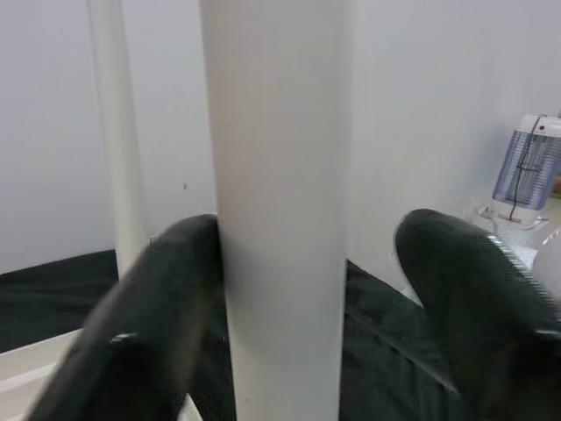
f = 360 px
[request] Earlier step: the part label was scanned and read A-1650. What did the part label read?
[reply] The part label read A-1650.
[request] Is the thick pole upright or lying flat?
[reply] Upright
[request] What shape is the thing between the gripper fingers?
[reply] A long cylinder
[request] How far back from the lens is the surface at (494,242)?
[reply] approximately 74 millimetres
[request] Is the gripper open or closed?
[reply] Open
